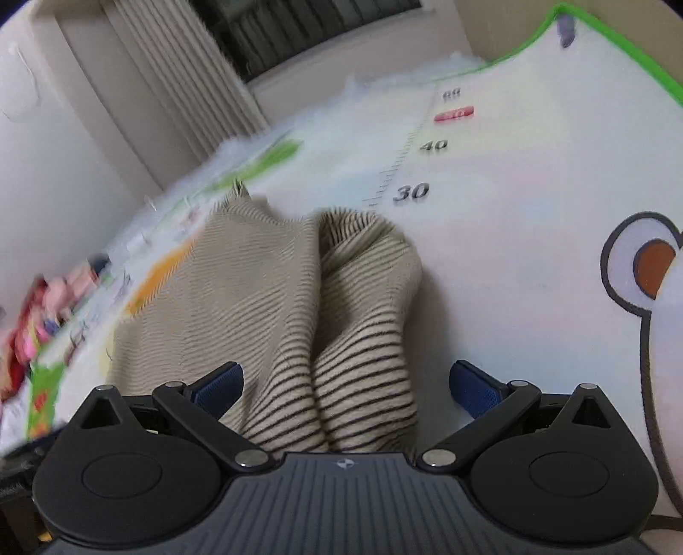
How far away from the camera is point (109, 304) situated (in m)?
0.532

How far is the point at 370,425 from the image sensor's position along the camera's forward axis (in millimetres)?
86

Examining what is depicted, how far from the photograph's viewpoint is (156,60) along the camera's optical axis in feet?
5.064

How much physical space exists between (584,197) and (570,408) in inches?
6.44

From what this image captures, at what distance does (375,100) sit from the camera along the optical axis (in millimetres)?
612

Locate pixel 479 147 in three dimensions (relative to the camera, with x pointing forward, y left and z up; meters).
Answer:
(0.272, -0.132, 0.137)

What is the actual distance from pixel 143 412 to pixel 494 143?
12.93 inches

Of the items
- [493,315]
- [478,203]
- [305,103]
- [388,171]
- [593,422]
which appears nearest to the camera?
[593,422]

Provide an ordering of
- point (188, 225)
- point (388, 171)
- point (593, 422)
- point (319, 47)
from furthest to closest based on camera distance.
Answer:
point (319, 47), point (188, 225), point (388, 171), point (593, 422)

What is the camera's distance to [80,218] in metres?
1.308

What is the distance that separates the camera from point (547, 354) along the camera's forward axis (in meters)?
0.117

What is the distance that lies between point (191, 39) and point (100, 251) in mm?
1497

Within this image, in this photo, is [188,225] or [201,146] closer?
[188,225]

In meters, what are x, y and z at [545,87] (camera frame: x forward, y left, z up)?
(0.243, -0.219, 0.216)

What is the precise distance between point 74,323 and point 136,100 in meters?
1.932

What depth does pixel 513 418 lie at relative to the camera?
0.066m

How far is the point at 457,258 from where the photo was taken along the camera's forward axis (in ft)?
0.606

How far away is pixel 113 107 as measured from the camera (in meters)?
1.462

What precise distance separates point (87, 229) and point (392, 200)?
1877 mm

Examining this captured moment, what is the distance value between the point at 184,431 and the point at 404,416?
6.1 centimetres

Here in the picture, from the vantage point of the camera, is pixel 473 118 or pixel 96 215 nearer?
pixel 473 118

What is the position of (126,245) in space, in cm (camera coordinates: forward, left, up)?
(98.9, 83.0, 15.5)

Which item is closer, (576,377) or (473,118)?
(576,377)
